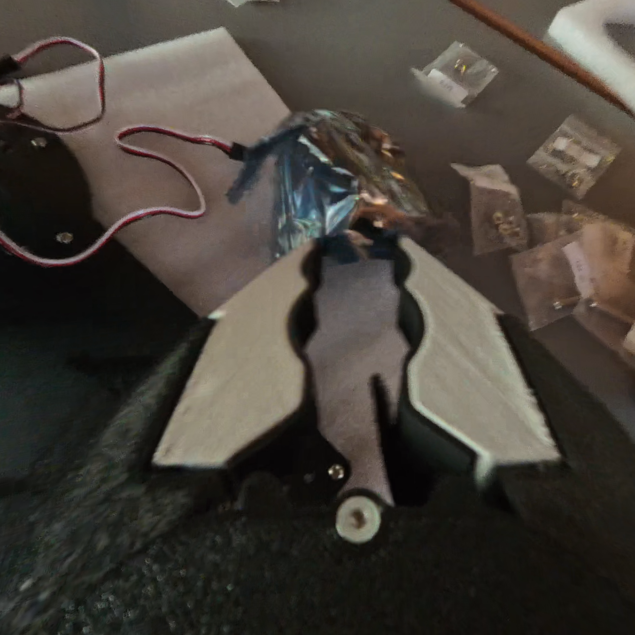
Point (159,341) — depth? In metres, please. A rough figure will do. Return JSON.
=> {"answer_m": 0.16}
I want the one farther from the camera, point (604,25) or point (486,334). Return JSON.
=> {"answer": "point (604,25)"}
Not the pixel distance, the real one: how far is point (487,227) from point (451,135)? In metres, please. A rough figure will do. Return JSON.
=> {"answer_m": 0.07}
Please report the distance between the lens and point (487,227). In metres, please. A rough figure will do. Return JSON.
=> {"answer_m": 0.19}
